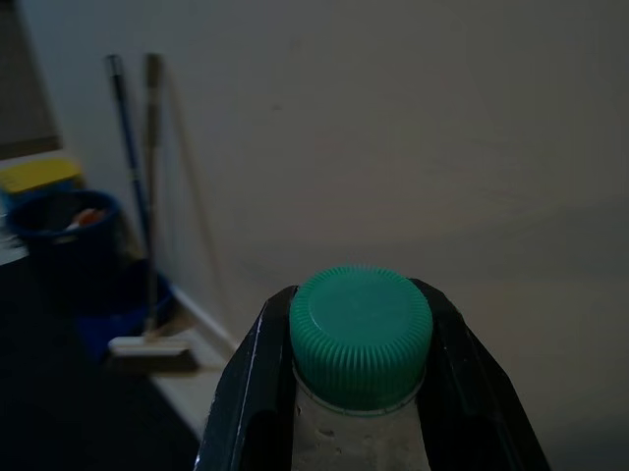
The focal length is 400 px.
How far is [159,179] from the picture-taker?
38.05 inches

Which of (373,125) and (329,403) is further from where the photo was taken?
(373,125)

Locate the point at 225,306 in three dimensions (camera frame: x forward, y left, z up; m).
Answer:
(0.973, 0.217, -0.183)

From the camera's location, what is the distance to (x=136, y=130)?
96.8 centimetres

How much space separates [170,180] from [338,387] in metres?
0.940

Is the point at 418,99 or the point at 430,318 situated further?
the point at 418,99

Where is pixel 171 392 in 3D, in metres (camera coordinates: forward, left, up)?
(1.005, 0.361, -0.405)

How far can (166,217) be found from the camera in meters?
1.028

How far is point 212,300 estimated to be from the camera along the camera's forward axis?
3.342 ft

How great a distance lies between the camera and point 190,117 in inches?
31.18

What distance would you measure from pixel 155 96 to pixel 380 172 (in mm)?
556

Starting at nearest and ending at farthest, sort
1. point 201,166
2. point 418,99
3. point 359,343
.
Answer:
1. point 359,343
2. point 418,99
3. point 201,166

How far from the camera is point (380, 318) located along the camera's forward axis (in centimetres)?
7.3

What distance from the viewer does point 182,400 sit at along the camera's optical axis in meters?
0.987

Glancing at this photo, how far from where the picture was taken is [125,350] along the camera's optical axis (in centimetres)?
100.1

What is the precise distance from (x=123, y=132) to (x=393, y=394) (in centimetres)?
104.8

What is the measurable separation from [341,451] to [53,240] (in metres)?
1.226

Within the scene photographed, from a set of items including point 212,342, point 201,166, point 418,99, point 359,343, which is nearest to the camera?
point 359,343

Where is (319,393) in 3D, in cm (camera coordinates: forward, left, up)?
(7.3, -0.1, -3.0)

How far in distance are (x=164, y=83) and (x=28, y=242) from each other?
64.4cm

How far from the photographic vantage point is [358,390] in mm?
69

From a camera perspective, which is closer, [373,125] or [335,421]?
[335,421]

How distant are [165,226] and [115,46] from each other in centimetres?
43.6
